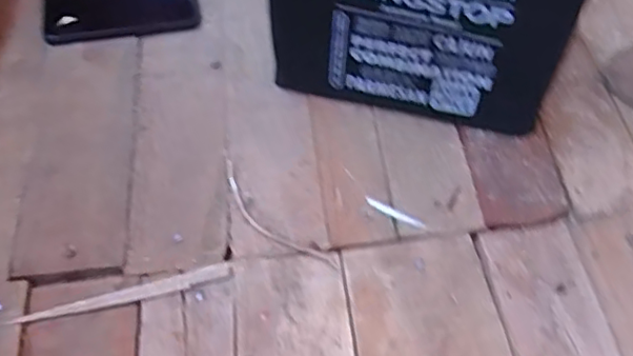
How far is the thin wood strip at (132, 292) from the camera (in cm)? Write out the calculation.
Opposite edges: (4, 325), (232, 264)
Physical size ~ 19.1 cm
Size in the image = sqrt((232 - 4)**2 + (325 - 264)**2) = 236 px
Focal length ~ 650 px
Distance from the camera = focal length * physical size / size in the image = 650 * 19.1 / 236 = 52.6 cm
